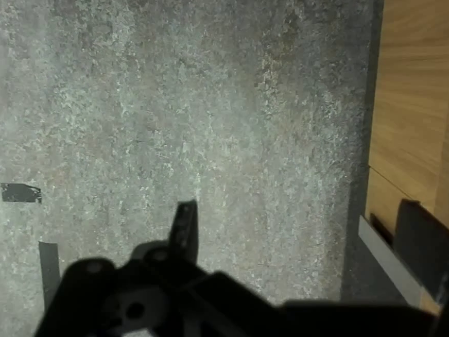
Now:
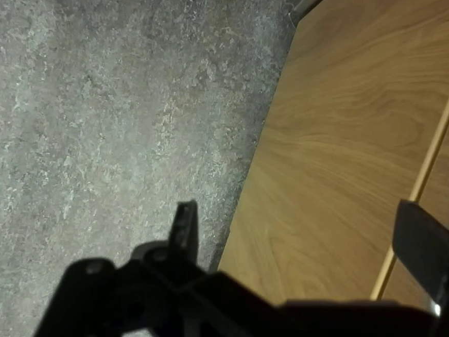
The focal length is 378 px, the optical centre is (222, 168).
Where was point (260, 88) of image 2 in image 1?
[356, 10]
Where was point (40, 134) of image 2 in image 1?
[153, 130]
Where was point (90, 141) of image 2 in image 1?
[200, 122]
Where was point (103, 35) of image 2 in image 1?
[181, 12]
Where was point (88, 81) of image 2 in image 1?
[181, 64]
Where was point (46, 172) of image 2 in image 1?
[169, 163]
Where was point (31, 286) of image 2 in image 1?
hidden
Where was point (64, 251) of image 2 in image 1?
[207, 230]
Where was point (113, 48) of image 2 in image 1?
[195, 22]
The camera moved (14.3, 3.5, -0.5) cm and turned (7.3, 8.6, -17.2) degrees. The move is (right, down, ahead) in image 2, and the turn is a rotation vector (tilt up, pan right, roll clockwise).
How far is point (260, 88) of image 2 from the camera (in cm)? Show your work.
In image 1: (356, 10)
Lens distortion: small
With the camera's turn undone = (356, 10) rotated by (-7.3, -8.6, 17.2) degrees = (322, 103)
Parallax in x = 322 - 260 = 62 px
Pixels from centre = 322 - 222 = 100 px
Depth = (focal length * move right - pixels from centre * move ahead) / parallax = (378 * 14.3 - 100 * (-0.5)) / 62 = (5405.4 - (-50)) / 62 = 5455.4 / 62 = 88.0 cm
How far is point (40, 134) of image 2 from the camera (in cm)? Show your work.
In image 1: (153, 130)
Lens distortion: small
With the camera's turn undone = (153, 130) rotated by (-7.3, -8.6, 17.2) degrees = (102, 149)
Parallax in x = 102 - 40 = 62 px
Pixels from centre = 102 - 222 = -120 px
Depth = (focal length * move right - pixels from centre * move ahead) / parallax = (378 * 14.3 - (-120) * (-0.5)) / 62 = (5405.4 - 60) / 62 = 5345.4 / 62 = 86.2 cm
